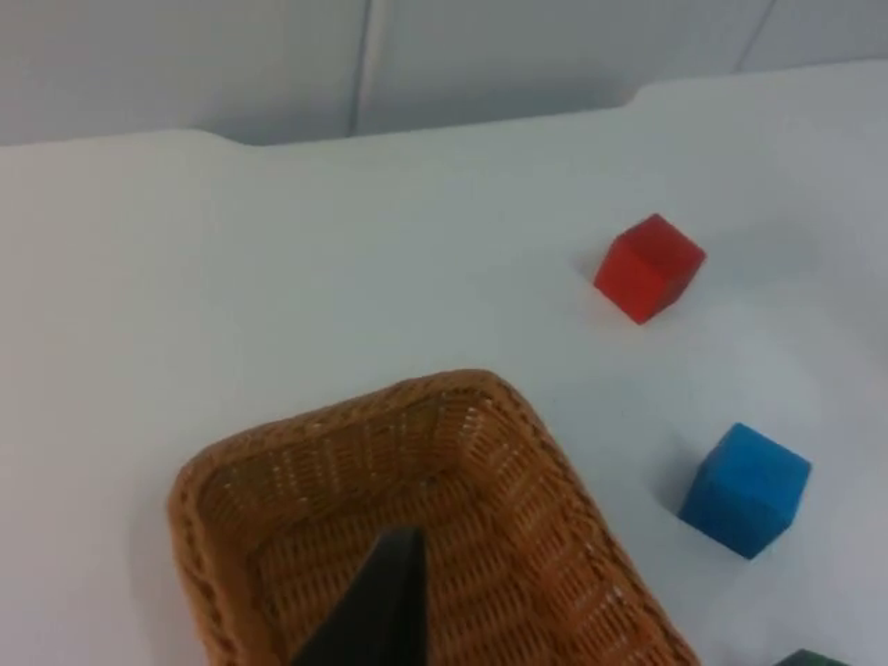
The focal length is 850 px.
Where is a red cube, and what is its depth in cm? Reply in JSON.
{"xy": [652, 260], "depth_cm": 58.5}
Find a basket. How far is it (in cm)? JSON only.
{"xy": [279, 512], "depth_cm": 45.0}
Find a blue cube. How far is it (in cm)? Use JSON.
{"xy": [744, 496], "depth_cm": 48.1}
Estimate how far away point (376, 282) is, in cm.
58.7
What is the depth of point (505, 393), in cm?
47.4
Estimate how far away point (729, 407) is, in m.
0.58
